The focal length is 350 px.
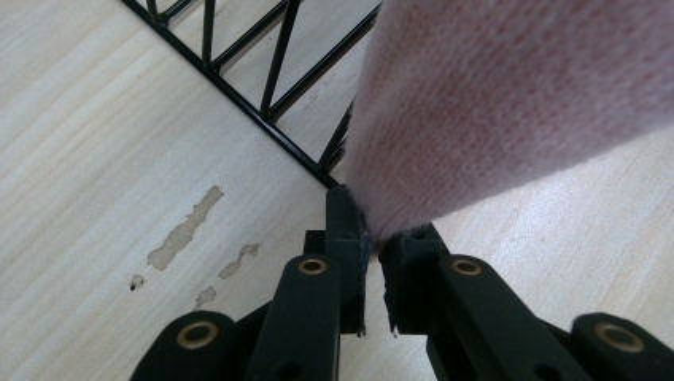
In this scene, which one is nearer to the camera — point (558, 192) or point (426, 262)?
point (426, 262)

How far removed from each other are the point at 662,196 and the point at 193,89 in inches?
8.12

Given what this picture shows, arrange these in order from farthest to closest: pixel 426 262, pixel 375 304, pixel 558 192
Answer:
pixel 558 192 → pixel 375 304 → pixel 426 262

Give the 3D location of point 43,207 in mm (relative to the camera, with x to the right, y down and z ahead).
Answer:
(-116, 6, 135)

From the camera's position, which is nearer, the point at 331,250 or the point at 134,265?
the point at 331,250

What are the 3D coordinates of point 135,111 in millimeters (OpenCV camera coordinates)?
(-84, -33, 143)

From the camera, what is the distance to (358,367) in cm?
13.1

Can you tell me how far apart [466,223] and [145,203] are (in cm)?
13.0

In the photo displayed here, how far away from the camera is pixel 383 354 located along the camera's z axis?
0.432 ft

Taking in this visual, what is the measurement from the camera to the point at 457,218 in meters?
0.142

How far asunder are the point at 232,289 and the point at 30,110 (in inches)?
4.43

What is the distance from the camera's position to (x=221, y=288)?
0.436ft

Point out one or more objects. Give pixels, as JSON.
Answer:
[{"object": "cloth", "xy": [511, 103]}]

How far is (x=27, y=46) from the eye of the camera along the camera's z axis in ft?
0.480

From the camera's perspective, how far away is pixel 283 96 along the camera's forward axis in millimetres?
145

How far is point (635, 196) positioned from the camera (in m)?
0.147

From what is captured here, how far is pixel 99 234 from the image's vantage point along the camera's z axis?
0.134 meters
